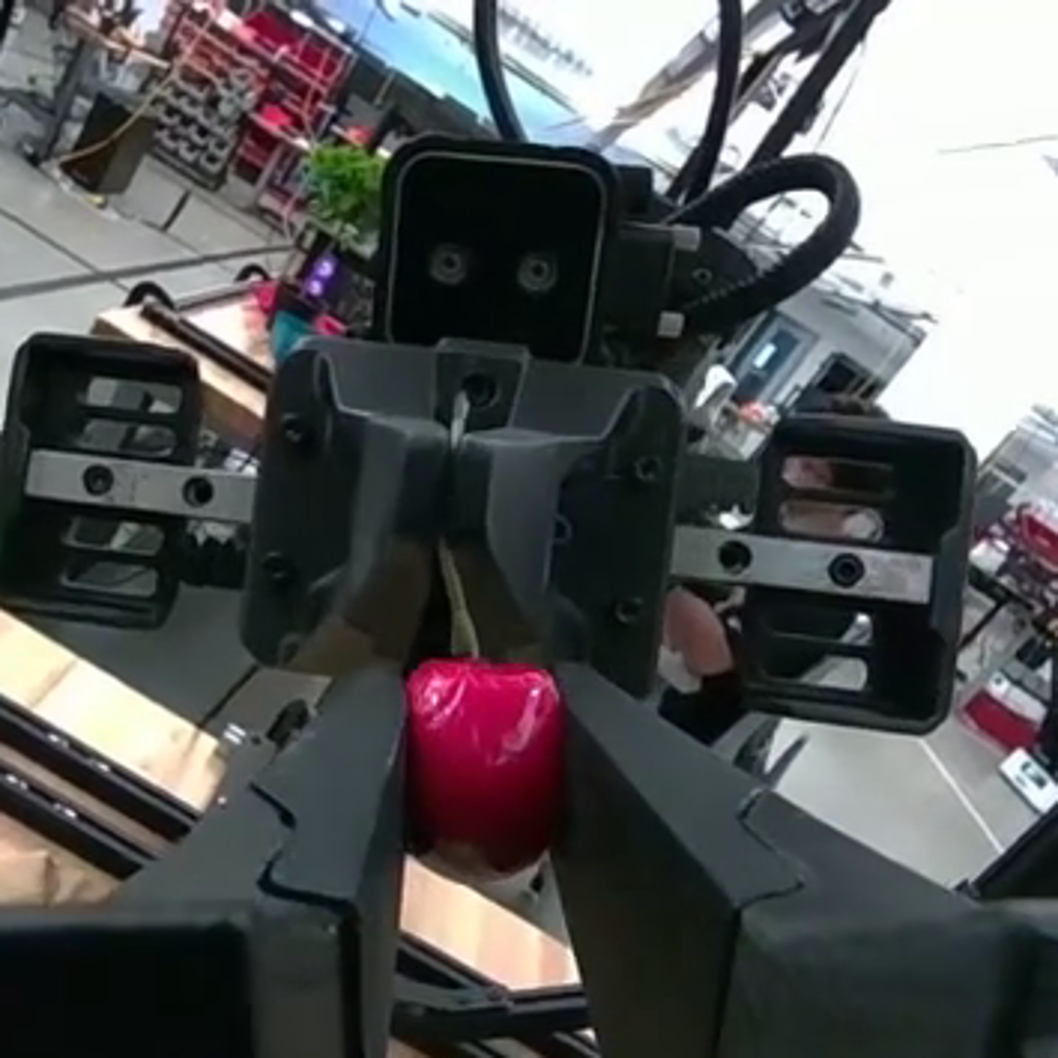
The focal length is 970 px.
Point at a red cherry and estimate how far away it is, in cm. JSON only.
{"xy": [485, 706], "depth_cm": 9.6}
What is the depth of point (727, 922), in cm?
5.8
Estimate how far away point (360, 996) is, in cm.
5.7
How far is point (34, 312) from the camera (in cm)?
392.1
